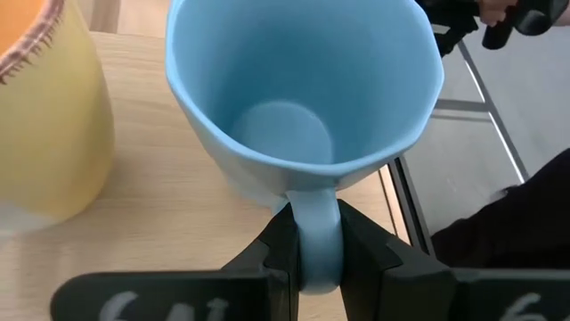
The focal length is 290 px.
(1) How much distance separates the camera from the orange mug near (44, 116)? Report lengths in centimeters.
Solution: 7.4
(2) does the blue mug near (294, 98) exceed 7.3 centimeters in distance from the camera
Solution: Yes.
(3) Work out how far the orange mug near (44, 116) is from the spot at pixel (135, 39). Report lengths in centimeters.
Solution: 14.7
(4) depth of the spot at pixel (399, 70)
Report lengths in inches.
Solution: 4.1
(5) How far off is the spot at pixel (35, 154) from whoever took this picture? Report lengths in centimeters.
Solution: 7.9
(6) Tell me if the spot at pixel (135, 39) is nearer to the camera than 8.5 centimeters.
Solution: No.
